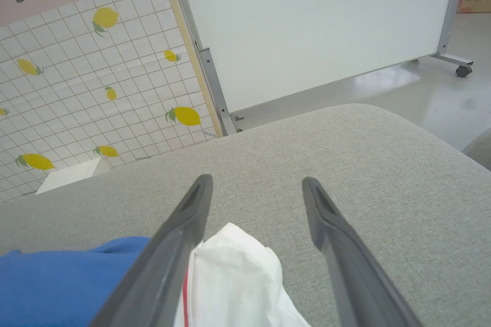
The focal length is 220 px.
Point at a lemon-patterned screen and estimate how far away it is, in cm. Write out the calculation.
Position in the image: (70, 102)
Opposite edges: (36, 15), (81, 162)
Size in the image = √((81 − 36)² + (162 − 15)²) = 154 px
Actual size ≈ 49.2 cm
Depth = focal length × actual size / size in the image = 220 × 49.2 / 154 = 70.3 cm
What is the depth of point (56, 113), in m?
0.737
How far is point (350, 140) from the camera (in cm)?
31.5
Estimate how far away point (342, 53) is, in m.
1.003
